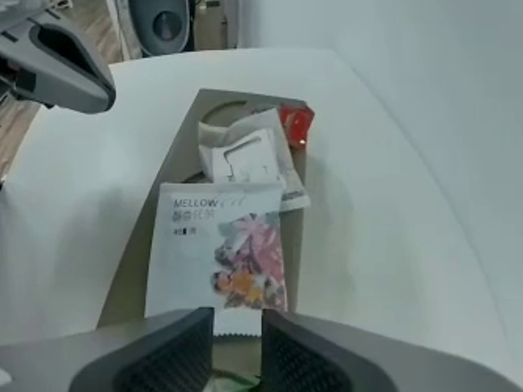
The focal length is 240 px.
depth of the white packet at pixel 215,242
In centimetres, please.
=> 14.2 cm
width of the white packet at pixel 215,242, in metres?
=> 0.084 m
